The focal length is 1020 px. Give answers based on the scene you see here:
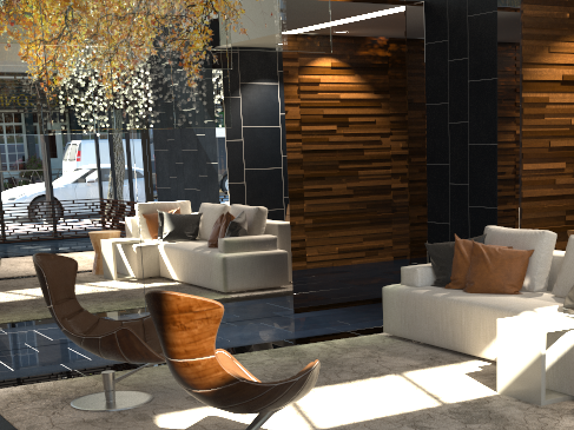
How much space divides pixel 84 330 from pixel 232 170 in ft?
9.85

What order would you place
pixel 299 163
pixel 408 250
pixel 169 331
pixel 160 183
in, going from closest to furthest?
pixel 169 331, pixel 160 183, pixel 299 163, pixel 408 250

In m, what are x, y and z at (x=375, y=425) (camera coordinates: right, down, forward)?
(0.48, 1.14, 5.43)

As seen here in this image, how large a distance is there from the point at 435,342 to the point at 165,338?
3.35m

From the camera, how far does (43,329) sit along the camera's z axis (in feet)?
27.1

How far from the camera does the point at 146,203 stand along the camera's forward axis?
8635 mm

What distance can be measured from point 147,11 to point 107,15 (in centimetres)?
30

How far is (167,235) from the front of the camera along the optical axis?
873 centimetres

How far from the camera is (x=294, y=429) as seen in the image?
17.8 ft

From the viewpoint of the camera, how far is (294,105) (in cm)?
1258

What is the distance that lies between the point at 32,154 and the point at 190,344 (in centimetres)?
418

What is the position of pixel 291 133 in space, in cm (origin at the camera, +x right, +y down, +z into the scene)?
(7, -95, 1257)

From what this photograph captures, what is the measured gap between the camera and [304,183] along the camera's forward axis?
41.6ft

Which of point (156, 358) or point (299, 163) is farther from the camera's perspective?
point (299, 163)

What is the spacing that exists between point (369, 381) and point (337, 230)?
649 cm

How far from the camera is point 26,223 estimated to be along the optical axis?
819 cm

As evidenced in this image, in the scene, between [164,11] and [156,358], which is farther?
[164,11]

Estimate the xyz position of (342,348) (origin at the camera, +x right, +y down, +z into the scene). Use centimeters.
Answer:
(42, 100, 762)

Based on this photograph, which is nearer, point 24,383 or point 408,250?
point 24,383

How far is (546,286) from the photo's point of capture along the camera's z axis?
7.29m

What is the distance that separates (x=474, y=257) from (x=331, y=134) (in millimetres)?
5598

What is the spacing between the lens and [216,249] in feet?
29.3

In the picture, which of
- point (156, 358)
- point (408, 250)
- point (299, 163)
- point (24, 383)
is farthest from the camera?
point (408, 250)
